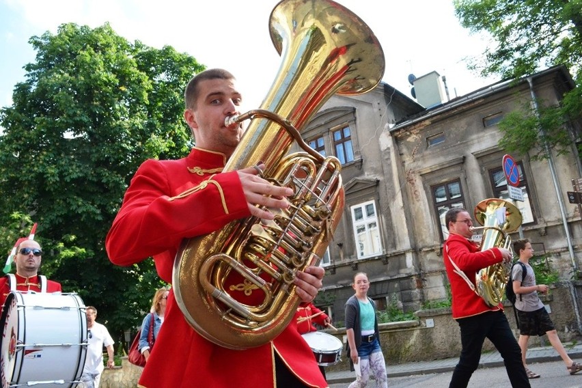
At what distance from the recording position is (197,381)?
5.92ft

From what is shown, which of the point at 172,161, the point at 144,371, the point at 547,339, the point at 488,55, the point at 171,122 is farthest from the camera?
the point at 171,122

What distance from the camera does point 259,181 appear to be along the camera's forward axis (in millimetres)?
1843

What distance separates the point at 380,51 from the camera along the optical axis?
270 centimetres

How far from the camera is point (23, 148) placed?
57.3ft

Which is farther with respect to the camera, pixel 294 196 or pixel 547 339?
pixel 547 339

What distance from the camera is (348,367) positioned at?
1284 cm

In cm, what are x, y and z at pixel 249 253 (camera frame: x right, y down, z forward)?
(-16, 23, 194)

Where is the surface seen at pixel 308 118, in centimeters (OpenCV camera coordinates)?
(8, -37, 237)

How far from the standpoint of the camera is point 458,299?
5496 millimetres

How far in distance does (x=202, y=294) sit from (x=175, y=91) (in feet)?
67.0

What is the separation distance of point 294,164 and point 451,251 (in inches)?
160

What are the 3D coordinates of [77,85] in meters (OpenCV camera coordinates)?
(-7.74, -3.93, 17.75)

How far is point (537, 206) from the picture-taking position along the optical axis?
1680 centimetres

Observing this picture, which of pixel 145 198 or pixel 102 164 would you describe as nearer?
pixel 145 198

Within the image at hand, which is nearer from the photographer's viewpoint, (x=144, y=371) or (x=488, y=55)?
(x=144, y=371)

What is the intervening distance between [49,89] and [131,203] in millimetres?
17902

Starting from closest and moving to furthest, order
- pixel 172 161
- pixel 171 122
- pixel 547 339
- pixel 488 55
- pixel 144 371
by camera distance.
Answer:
1. pixel 144 371
2. pixel 172 161
3. pixel 547 339
4. pixel 488 55
5. pixel 171 122

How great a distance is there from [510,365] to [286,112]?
3972mm

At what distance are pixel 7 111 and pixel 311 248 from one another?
19516mm

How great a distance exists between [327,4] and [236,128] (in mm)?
912

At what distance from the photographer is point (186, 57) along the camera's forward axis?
21.5 metres

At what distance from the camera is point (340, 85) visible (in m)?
2.68
